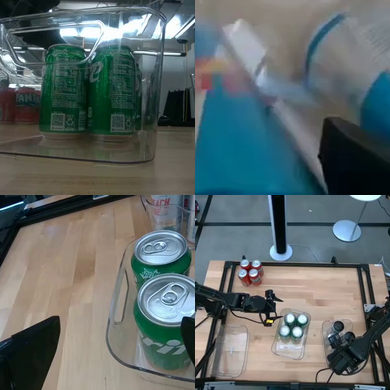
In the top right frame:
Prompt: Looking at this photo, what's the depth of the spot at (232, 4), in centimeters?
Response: 19.3 centimeters

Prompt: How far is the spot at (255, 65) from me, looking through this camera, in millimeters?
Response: 206 millimeters

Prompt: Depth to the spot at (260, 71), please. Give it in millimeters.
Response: 209 millimeters

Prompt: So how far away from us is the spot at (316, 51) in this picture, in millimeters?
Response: 211 millimeters

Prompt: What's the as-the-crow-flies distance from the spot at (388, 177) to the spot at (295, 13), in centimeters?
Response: 12.6 centimeters

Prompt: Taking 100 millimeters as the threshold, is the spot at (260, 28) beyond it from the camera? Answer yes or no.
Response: Yes

